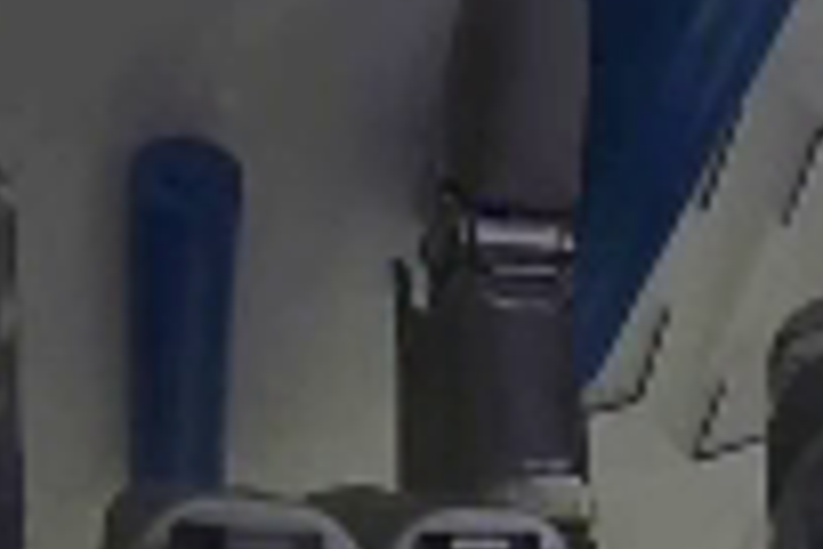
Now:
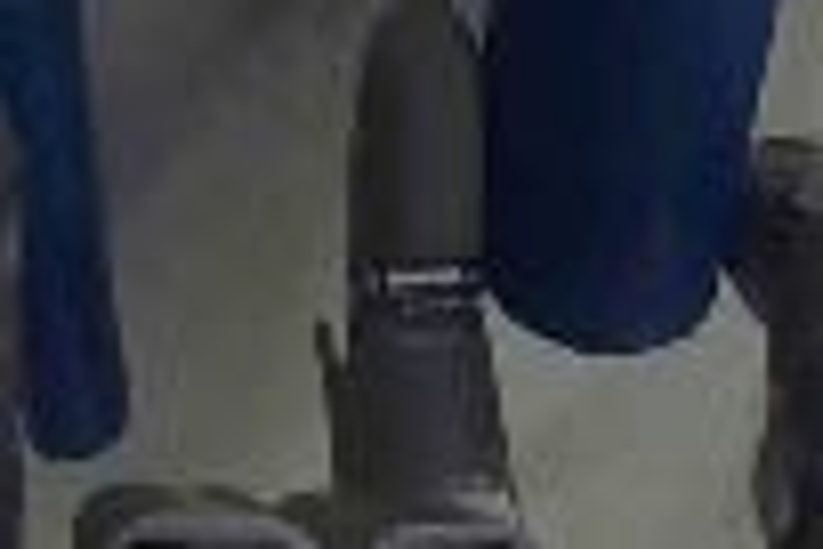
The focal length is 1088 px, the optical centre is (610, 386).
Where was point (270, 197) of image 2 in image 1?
[353, 351]
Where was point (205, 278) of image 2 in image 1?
[289, 410]
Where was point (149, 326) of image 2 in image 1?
[236, 443]
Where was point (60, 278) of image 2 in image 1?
[185, 418]
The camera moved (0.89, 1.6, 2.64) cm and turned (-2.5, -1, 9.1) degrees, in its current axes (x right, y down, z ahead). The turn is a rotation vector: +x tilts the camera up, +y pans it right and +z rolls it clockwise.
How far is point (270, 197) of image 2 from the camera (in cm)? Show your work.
In image 1: (353, 351)
Lens distortion: too large to triangulate
Estimated depth ≈ 15.3 cm
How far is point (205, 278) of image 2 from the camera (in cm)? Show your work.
In image 1: (289, 410)
Lens distortion: too large to triangulate
Estimated depth ≈ 15.1 cm
